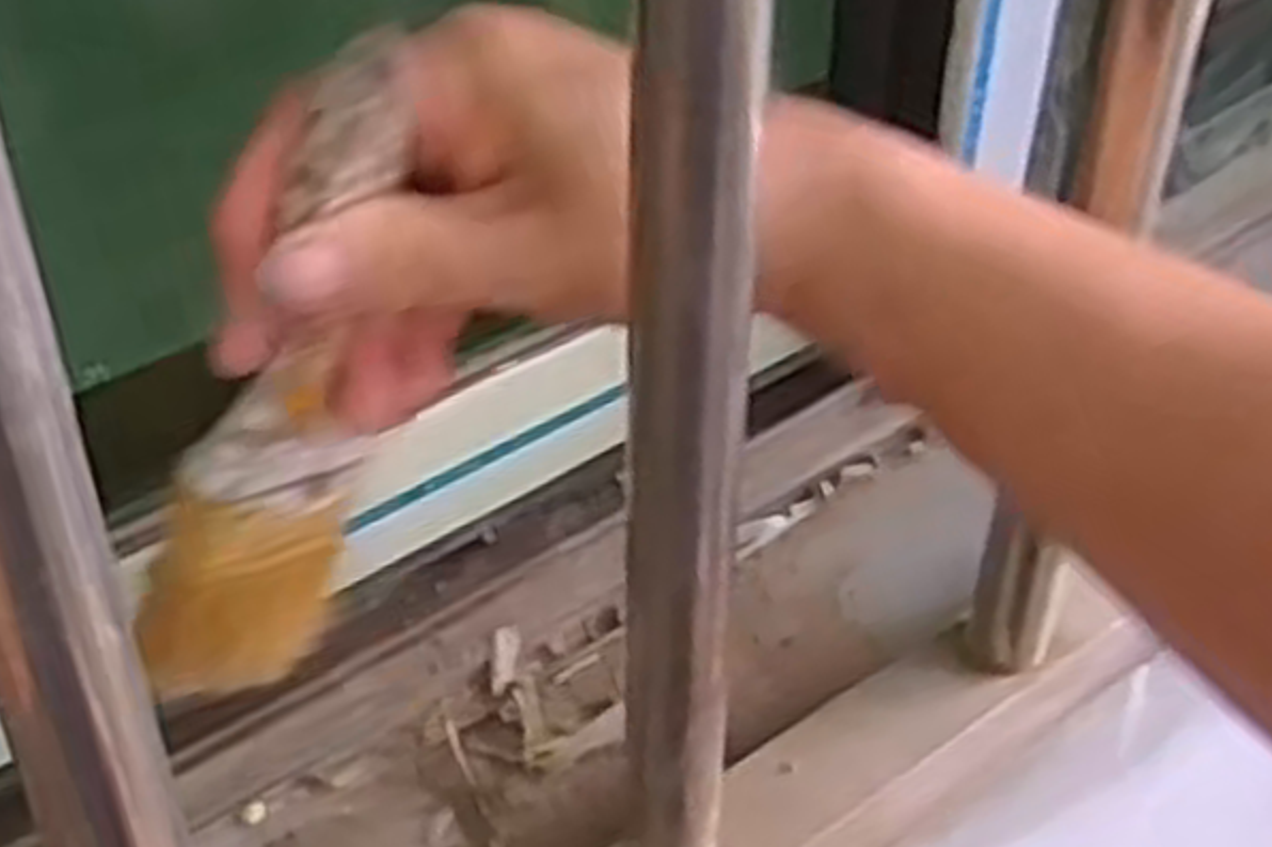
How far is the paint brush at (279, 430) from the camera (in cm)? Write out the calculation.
Edge pixels: (389, 25), (211, 693)
True size parallel to the image plane: about 14.5 cm
Size in pixels = sqrt((389 - 211)^2 + (693 - 25)^2) = 691 px
Focal length: about 1630 px
Depth = focal length * true size / size in pixels = 1630 * 14.5 / 691 = 34.2 cm
